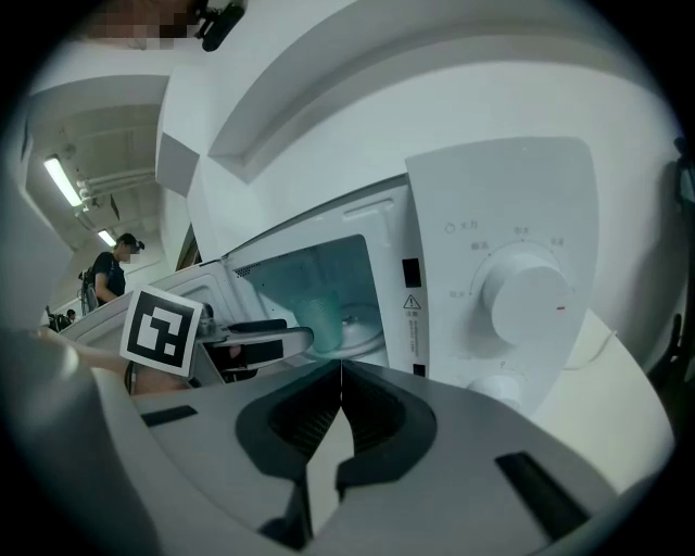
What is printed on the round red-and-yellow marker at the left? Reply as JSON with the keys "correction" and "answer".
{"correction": "The marker is square and black and white, not round and red and yellow.", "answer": "A blocky black-and-white pattern"}
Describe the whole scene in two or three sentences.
A gripper is in front of an open white microwave that has a greenish-blue cup inside. A square black-and-white marker is on the left, and the microwave's control panel with a round knob is on the right. In the background, a person in dark clothes and a cap stands in a white room with ceiling lights.
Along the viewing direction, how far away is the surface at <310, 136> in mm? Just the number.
390
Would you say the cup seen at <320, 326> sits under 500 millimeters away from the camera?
yes
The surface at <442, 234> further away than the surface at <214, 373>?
no
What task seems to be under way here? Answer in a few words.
Using a microwave, with a cup inside.
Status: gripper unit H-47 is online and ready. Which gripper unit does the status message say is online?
The status message says gripper unit H-47 is online.
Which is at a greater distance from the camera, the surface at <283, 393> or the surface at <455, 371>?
surface at <455, 371>
